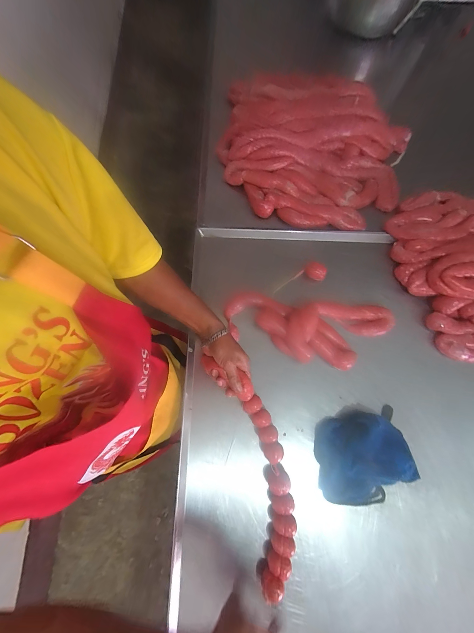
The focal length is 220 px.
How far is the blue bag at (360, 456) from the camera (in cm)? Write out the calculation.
Endpoints: (313, 455), (412, 455)
True span: about 18.3 cm
Span in the image = 412 - 313 = 99 px
Depth = focal length * true span / span in the image = 220 * 18.3 / 99 = 40.7 cm
